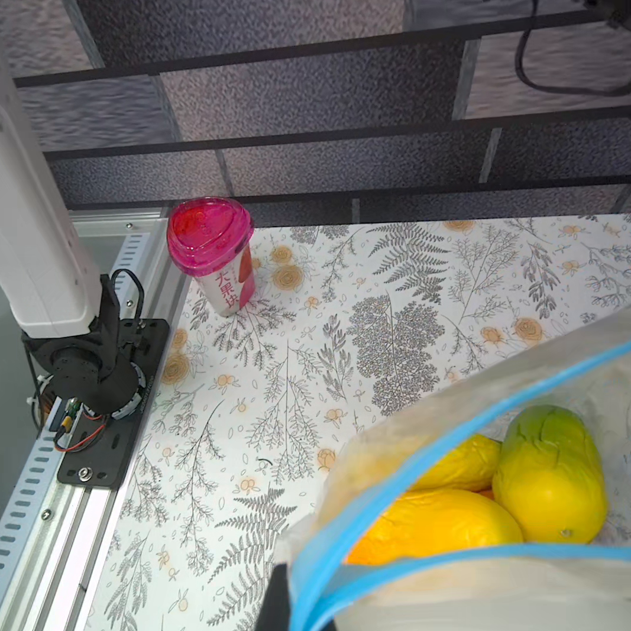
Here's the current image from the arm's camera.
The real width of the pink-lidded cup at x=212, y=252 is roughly 8.7 centimetres.
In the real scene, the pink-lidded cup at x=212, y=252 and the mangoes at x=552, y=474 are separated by 33.9 centimetres, point to point.
